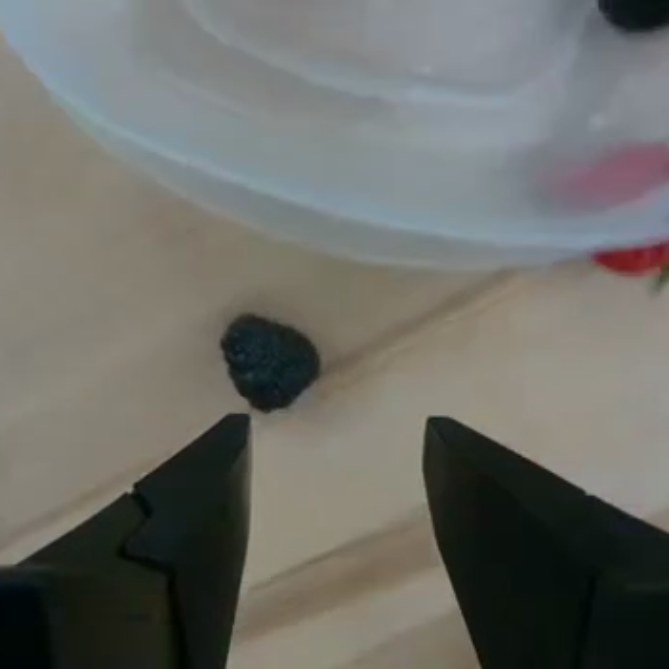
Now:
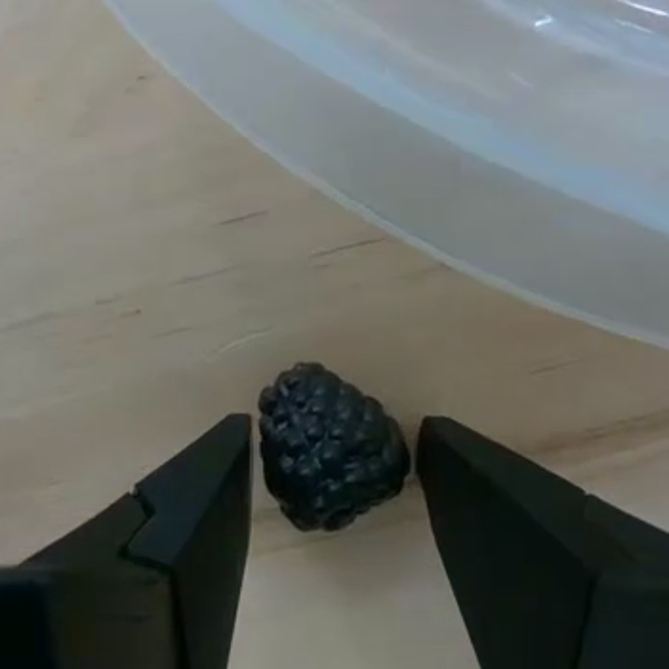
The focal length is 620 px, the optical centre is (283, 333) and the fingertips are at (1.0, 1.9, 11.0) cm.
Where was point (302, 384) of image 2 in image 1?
[246, 329]
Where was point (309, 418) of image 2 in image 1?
[256, 347]
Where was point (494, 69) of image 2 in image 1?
[311, 117]
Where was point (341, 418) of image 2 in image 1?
[276, 343]
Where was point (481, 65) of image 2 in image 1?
[307, 115]
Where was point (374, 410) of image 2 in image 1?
[292, 334]
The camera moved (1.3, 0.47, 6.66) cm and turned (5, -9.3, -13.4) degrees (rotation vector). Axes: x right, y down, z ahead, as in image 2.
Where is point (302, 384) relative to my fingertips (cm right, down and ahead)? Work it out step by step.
Match in image 1: (246, 329)
Lens distortion: small
Without the rotation = (246, 329) rotated by (-5, 9.3, 13.4) degrees = (342, 386)
Shift in x = 342 - 302 = 40 px
Pixels from centre = 342 - 283 = 59 px
Depth = (focal length * move right - pixels from centre * move ahead) / shift = (620 * 1.3 - 59 * 6.66) / 40 = (806 - 392.94) / 40 = 413.06 / 40 = 10.3 cm
Right of the camera = (x - centre x) * depth / focal length = (302 - 283) * 10.3 / 620 = 0.3 cm
Down from the camera = (y - centre y) * depth / focal length = (384 - 333) * 10.3 / 620 = 0.8 cm
Offset = (right, down, depth) - fingertips = (0.3, 0.8, 10.3) - (1.0, 1.9, 11.0) = (-0.7, -1.1, -0.7) cm
Between the fingers? maybe
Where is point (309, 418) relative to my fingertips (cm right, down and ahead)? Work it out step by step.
Match in image 1: (256, 347)
Lens distortion: small
Without the rotation = (256, 347) rotated by (-5, 9.3, 13.4) degrees = (347, 406)
Shift in x = 347 - 309 = 38 px
Pixels from centre = 347 - 283 = 64 px
Depth = (focal length * move right - pixels from centre * move ahead) / shift = (620 * 1.3 - 64 * 6.66) / 38 = (806 - 426.24) / 38 = 379.76 / 38 = 10.0 cm
Right of the camera = (x - centre x) * depth / focal length = (309 - 283) * 10.0 / 620 = 0.4 cm
Down from the camera = (y - centre y) * depth / focal length = (418 - 333) * 10.0 / 620 = 1.4 cm
Offset = (right, down, depth) - fingertips = (0.4, 1.4, 10.0) - (1.0, 1.9, 11.0) = (-0.6, -0.5, -1.0) cm
Between the fingers? yes
